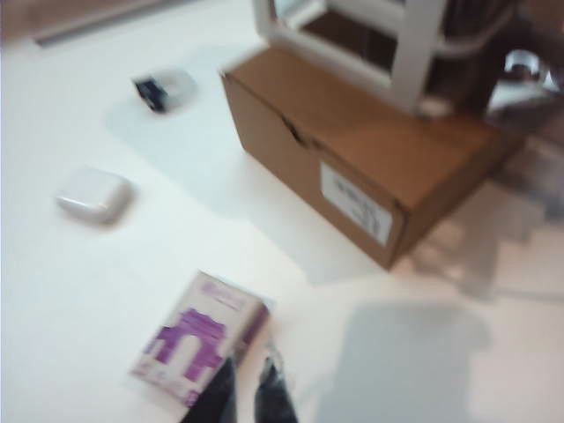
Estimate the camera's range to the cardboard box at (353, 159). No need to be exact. Approximately 24cm
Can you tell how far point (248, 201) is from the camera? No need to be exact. Approximately 33cm
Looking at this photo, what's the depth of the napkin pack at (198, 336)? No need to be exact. Approximately 25cm
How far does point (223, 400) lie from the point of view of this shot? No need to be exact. Approximately 8cm
